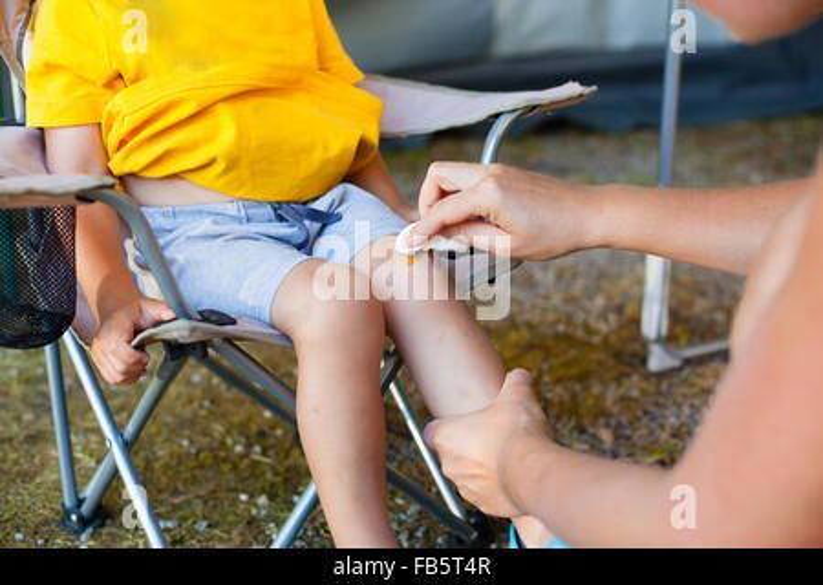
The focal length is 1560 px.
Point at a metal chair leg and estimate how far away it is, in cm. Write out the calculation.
Location: (117, 448)
Edges: (68, 333), (160, 547)
Size in the image = sqrt((160 - 68)**2 + (547 - 333)**2) = 233 px
True size ~ 19.8 cm
Depth = focal length * true size / size in the image = 1560 * 19.8 / 233 = 132.6 cm
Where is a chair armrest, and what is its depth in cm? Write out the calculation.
Location: (458, 105)
Edges: (361, 88), (597, 88)
Size in the image = 597 - 361 = 236 px
True size ~ 22.7 cm
Depth = focal length * true size / size in the image = 1560 * 22.7 / 236 = 150.1 cm
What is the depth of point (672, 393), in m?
1.801
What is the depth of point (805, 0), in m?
0.938
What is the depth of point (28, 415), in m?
1.748
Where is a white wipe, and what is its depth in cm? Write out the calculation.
Location: (428, 244)
Edges: (395, 242), (469, 247)
Size in the image = sqrt((469 - 395)**2 + (247 - 242)**2) = 74 px
True size ~ 5.7 cm
Depth = focal length * true size / size in the image = 1560 * 5.7 / 74 = 120.2 cm
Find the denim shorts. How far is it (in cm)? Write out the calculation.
Location: (262, 244)
Edges: (138, 264), (403, 220)
Size in the image = sqrt((403 - 138)**2 + (264 - 220)**2) = 269 px
True size ~ 22.7 cm
Depth = focal length * true size / size in the image = 1560 * 22.7 / 269 = 131.6 cm
